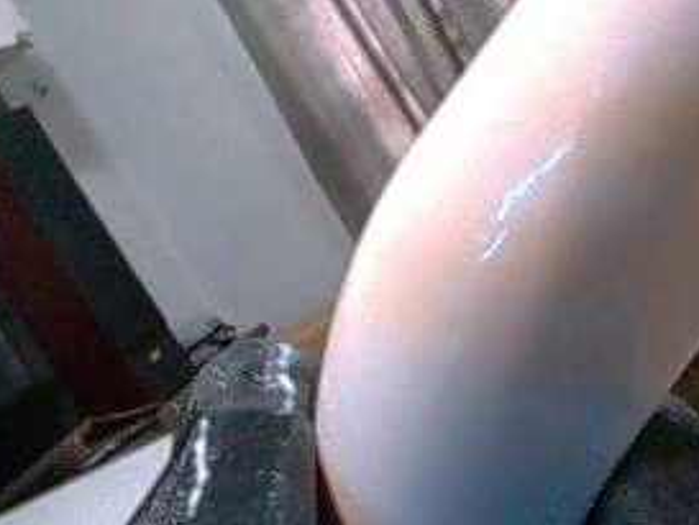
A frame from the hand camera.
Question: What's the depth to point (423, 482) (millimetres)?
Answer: ~67 mm

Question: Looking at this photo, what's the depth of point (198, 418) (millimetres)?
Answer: ~72 mm

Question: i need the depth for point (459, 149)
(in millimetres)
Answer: ~65 mm

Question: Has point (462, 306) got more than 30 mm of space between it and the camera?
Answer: yes

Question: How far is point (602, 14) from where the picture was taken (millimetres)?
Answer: ~62 mm

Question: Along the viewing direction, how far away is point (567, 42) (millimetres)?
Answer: ~63 mm

